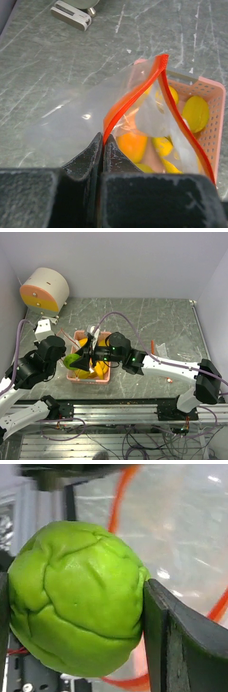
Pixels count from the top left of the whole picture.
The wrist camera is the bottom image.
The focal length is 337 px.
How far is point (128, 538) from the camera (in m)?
0.507
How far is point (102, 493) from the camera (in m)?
0.577
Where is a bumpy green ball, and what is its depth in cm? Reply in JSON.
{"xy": [75, 598], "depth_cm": 12.6}
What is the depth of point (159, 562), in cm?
46.9
